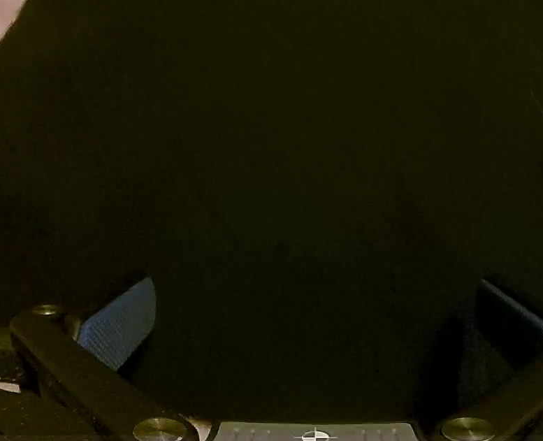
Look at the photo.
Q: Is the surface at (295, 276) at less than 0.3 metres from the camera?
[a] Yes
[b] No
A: [a] Yes
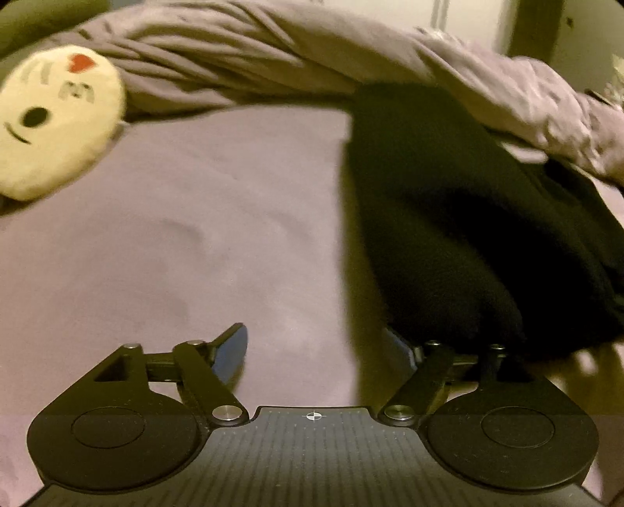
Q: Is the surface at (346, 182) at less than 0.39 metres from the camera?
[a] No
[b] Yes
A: [b] Yes
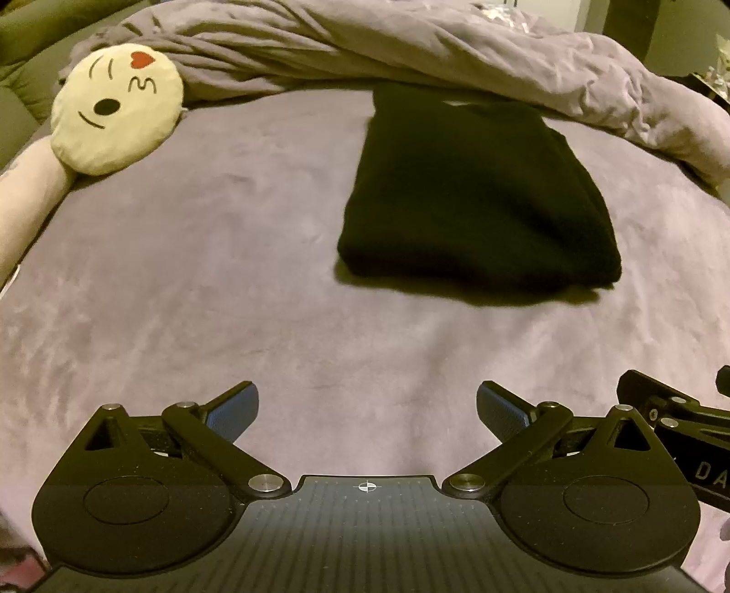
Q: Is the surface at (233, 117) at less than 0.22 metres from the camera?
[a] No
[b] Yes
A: [a] No
